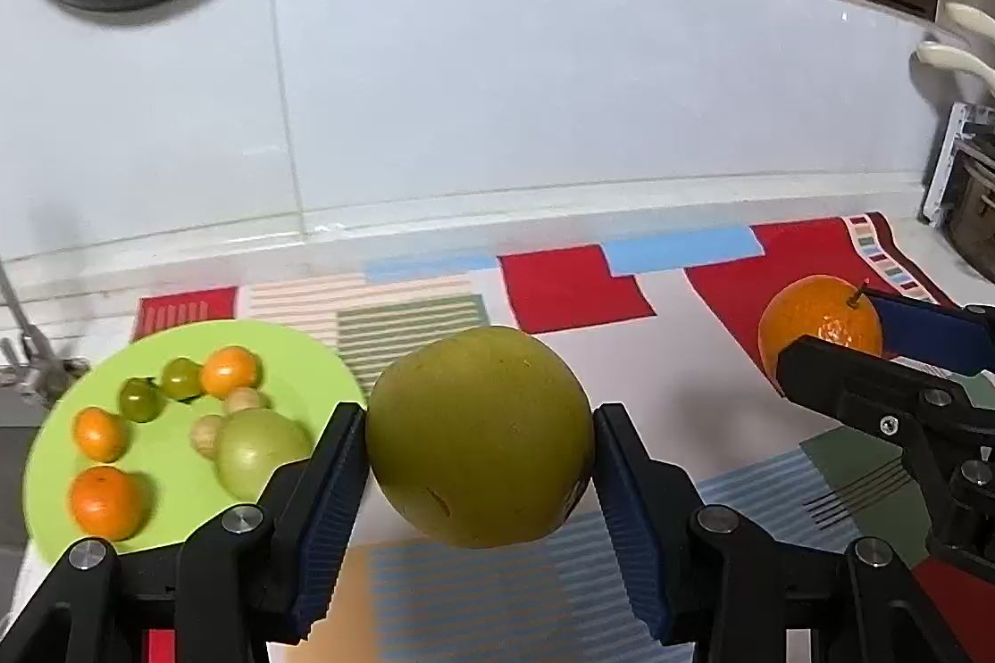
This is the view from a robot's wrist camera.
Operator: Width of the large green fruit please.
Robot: That'd be about 0.047 meters.
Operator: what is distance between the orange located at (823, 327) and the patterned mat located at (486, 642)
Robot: Around 0.186 meters, point to point.
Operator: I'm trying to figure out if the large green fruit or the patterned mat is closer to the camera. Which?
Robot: The large green fruit is the nearer one.
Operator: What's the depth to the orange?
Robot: Close to 0.131 meters.
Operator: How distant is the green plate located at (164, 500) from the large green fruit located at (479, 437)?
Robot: I get 0.247 meters.
